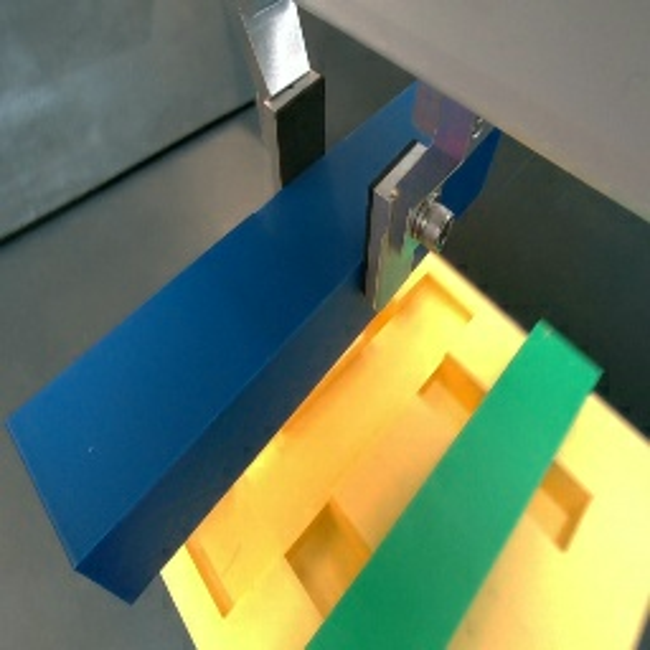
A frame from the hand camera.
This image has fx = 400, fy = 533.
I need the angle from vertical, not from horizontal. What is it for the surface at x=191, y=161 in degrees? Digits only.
90
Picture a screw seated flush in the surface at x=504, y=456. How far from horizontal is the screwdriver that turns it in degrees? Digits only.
88
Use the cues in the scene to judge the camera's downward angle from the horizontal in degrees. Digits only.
52
